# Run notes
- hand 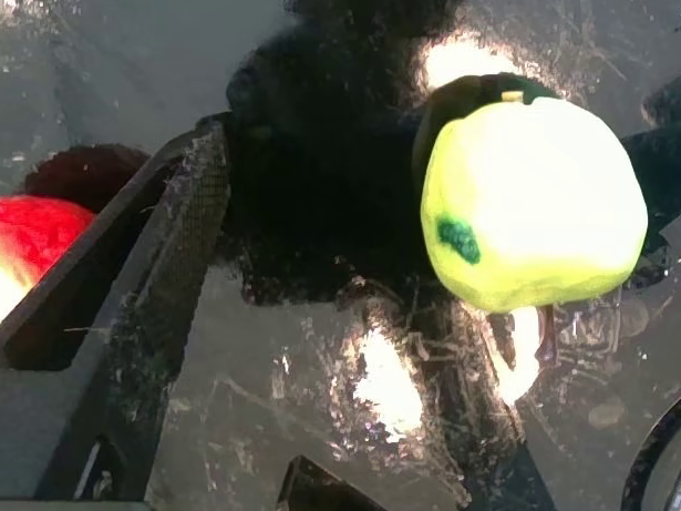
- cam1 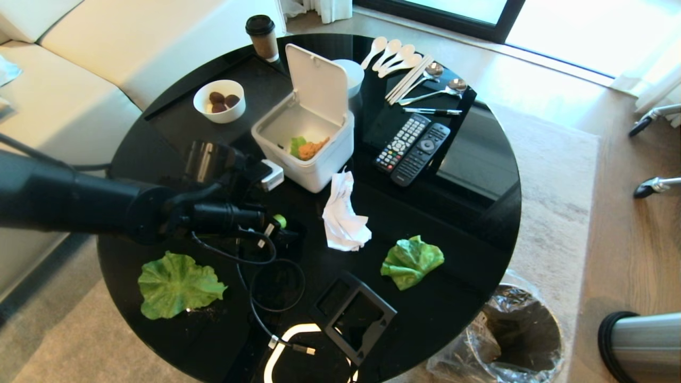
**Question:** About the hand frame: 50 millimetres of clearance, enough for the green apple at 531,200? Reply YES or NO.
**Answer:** YES

